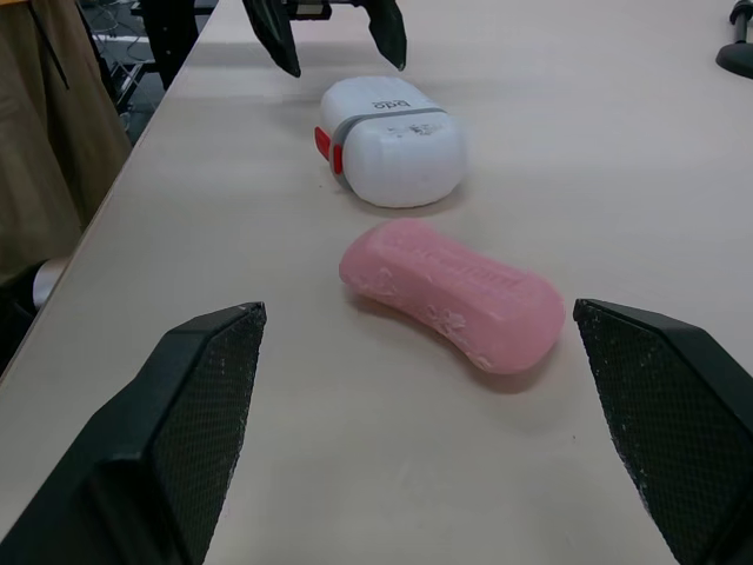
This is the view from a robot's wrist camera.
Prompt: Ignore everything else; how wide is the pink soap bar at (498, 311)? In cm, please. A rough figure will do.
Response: That'd be about 3 centimetres.

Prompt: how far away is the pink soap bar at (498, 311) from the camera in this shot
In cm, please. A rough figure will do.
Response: About 16 centimetres.

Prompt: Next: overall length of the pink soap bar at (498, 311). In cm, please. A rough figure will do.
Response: I make the pink soap bar at (498, 311) about 9 centimetres.

